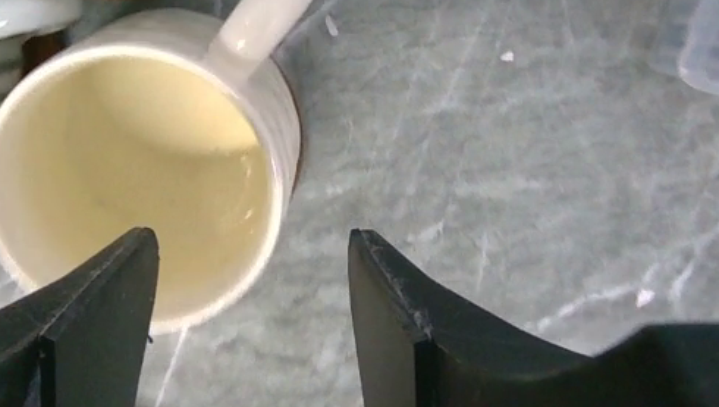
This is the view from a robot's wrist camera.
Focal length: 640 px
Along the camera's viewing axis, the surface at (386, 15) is 26.9 cm out.
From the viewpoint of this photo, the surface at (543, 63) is 28.4 cm away.
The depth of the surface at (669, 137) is 30.1 cm.
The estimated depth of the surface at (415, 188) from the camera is 29.3 cm.
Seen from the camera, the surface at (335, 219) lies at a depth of 29.2 cm.
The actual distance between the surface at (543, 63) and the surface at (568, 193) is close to 6.0 cm.
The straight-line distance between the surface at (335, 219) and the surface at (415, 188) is 3.9 cm.
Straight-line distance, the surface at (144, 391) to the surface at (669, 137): 27.0 cm.
